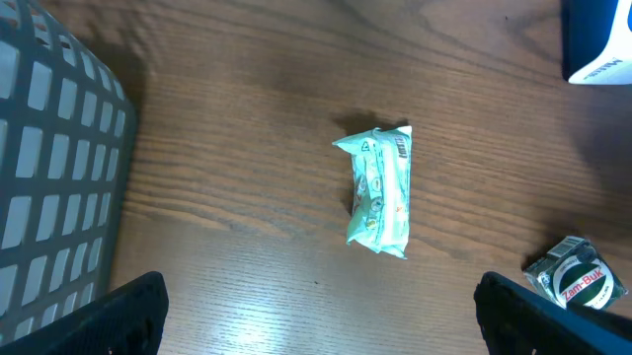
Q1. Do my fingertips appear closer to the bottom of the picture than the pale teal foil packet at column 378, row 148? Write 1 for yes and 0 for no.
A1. 1.

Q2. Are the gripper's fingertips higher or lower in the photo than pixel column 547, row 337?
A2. The gripper's fingertips are higher in the photo.

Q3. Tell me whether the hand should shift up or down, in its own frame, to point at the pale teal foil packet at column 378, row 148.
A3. The gripper should go down.

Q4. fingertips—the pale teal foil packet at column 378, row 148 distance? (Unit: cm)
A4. That's about 20.5 centimeters.

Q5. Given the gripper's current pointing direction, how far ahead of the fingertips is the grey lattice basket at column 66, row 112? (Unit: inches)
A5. The grey lattice basket at column 66, row 112: 4.5 inches.

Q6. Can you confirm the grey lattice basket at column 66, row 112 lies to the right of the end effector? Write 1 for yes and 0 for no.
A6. 0

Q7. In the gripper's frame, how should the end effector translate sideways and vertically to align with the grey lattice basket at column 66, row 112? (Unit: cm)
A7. It's 14.8 centimeters left and 2.4 centimeters up.

